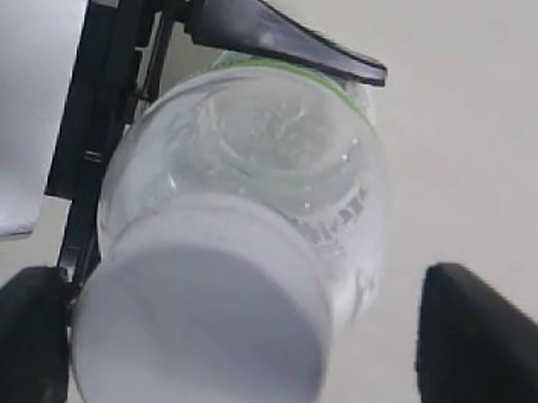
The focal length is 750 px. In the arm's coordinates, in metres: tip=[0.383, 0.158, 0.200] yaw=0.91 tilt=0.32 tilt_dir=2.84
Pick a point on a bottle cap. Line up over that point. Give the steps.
Bottle cap: at (203, 362)
Where the gripper would land: (246, 322)
Offset right in the picture ≈ -0.005 m
Offset up in the picture ≈ -0.003 m
Picture right, in the arm's axes = (cos(yaw), sin(yaw)) = (cos(0.91), sin(0.91)) = (0.614, 0.790)
Picture up, in the arm's axes = (-sin(yaw), cos(yaw)) = (-0.790, 0.614)
Move = offset right × picture right + offset up × picture up = -0.005 × (0.614, 0.790) + (-0.003) × (-0.790, 0.614) = (-0.001, -0.006) m
Target = tip + move = (0.383, 0.158) + (-0.001, -0.006) = (0.382, 0.152) m
Distance to move = √((-0.001)² + (-0.006)²) = 0.006 m
Lined up to begin with (within 0.02 m)? 0.006 < 0.02, so yes
